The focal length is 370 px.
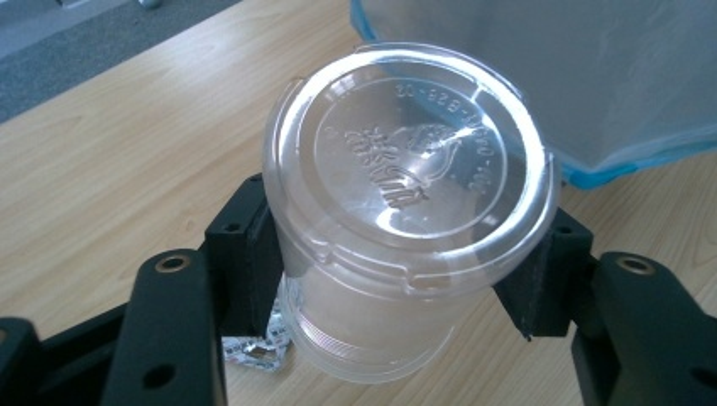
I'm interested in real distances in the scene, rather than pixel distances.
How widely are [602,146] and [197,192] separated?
11.33 inches

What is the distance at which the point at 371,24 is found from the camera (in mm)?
247

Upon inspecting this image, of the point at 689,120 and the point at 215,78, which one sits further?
the point at 215,78

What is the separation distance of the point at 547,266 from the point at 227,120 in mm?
323

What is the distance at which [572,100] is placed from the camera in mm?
163

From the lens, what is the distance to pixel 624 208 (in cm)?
31.1

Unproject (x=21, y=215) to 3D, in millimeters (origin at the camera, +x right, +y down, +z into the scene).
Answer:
(-276, 10, 297)

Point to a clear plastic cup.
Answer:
[406,185]

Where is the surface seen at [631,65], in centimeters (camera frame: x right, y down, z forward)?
(10.3, -5.2, 13.7)

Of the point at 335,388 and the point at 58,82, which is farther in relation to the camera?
the point at 58,82

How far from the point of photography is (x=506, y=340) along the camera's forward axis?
0.859ft

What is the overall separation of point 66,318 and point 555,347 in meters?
0.352

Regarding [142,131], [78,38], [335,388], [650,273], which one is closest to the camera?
[650,273]

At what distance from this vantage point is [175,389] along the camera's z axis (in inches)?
1.92

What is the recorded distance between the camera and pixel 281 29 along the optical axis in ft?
1.312

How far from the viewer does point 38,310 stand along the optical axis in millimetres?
265

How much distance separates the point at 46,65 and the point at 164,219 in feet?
4.434

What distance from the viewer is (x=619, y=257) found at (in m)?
0.076
